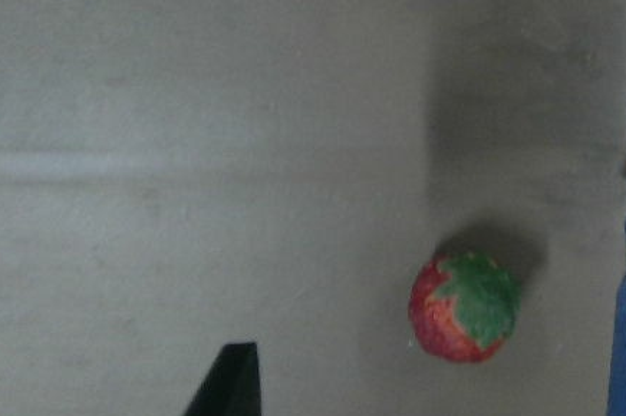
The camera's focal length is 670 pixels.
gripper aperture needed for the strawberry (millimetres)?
roughly 30 mm
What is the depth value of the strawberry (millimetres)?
roughly 187 mm
